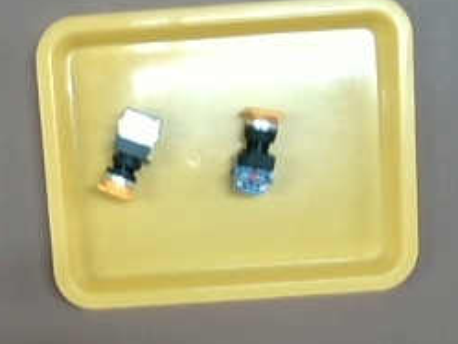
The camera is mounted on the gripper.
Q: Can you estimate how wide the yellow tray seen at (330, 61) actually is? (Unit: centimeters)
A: 33.4
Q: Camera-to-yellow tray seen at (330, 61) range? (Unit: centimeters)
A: 65.4
